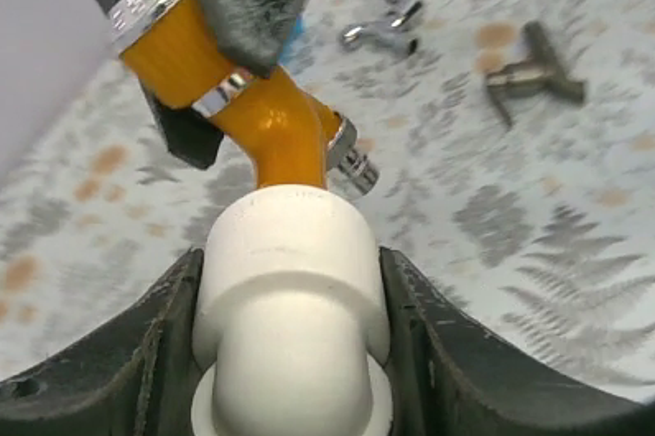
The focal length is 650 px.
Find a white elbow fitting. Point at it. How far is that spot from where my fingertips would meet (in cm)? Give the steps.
Where the fingertips would meet: pixel (297, 271), depth: about 14.9 cm
White elbow fitting: pixel (290, 415), depth: about 9.8 cm
Ahead = object depth - fingertip depth = 9.8 - 14.9 = -5.1 cm
Right of the fingertips: about 0.0 cm
Down from the fingertips: about 1.5 cm
Distance = sqrt(ahead^2 + right^2 + down^2) = sqrt((-5.1)^2 + 0.0^2 + 1.5^2) = 5.3 cm
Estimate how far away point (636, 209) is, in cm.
45.5
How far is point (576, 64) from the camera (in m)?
0.56
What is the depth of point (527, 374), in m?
0.08
